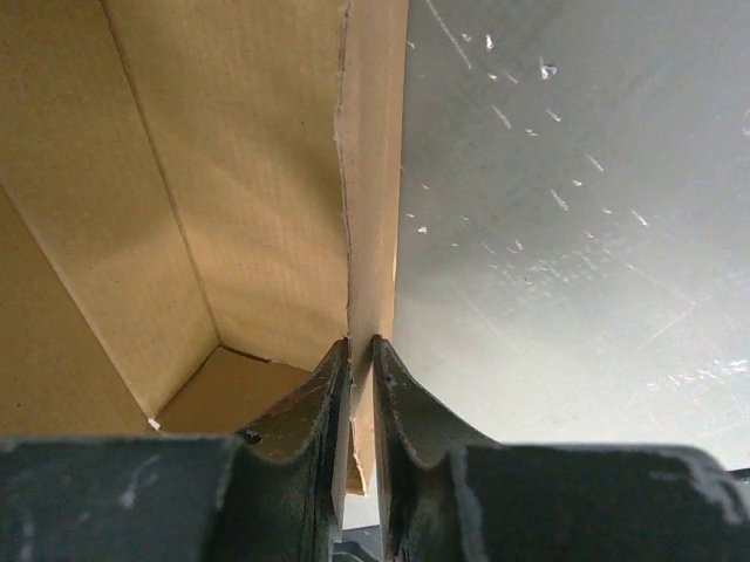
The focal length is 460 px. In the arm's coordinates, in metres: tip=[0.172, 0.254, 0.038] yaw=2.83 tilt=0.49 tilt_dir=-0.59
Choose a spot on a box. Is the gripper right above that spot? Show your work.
Box: pixel (202, 151)
Where the gripper would land: (386, 312)
Offset right in the picture ≈ -0.069 m
Offset up in the picture ≈ 0.045 m
Picture right, in the arm's axes = (cos(yaw), sin(yaw)) = (cos(2.83), sin(2.83)) = (-0.952, 0.307)
Picture up, in the arm's axes = (-sin(yaw), cos(yaw)) = (-0.307, -0.952)
Move = offset right * picture right + offset up * picture up = -0.069 * (-0.952, 0.307) + 0.045 * (-0.307, -0.952) = (0.052, -0.064) m
New position = tip + move = (0.172, 0.254) + (0.052, -0.064) = (0.224, 0.190) m
Length of the move = sqrt(0.052^2 + (-0.064)^2) = 0.082 m
Lined up (within 0.02 m)? 0.082 >= 0.02, so no
